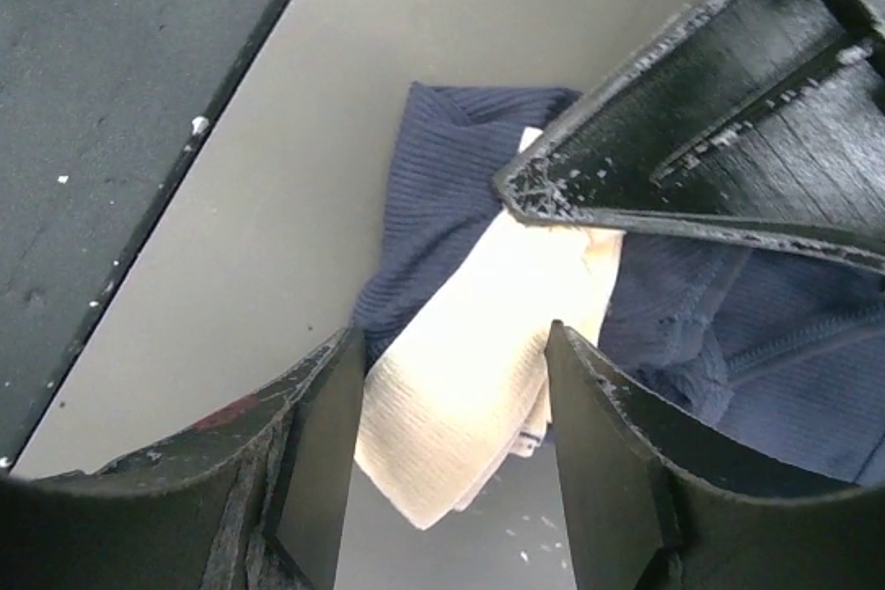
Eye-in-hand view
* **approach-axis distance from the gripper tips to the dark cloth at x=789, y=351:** 0.6 in.
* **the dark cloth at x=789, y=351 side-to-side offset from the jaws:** Right by 3.7 in.
